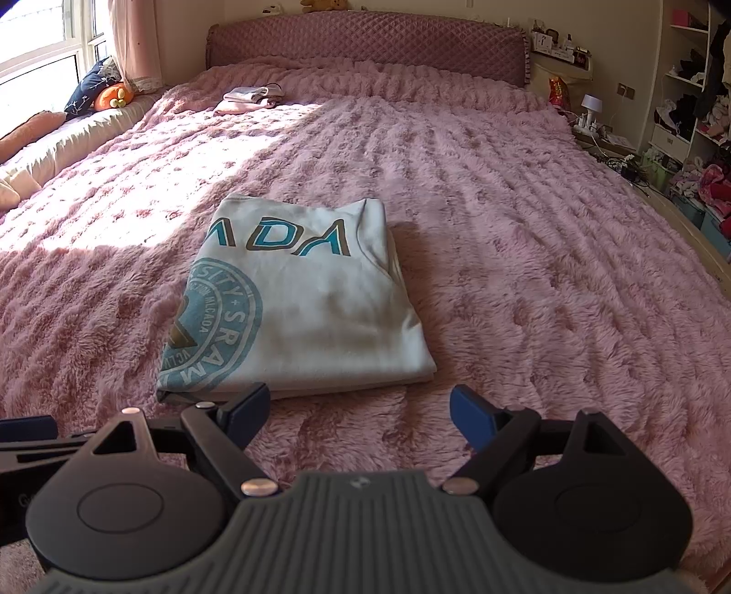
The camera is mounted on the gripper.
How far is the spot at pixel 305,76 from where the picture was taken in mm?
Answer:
Approximately 1458 millimeters.
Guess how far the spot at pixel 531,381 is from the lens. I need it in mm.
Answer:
Approximately 295 millimeters.
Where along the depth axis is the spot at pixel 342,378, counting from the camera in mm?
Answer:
Approximately 283 millimeters.
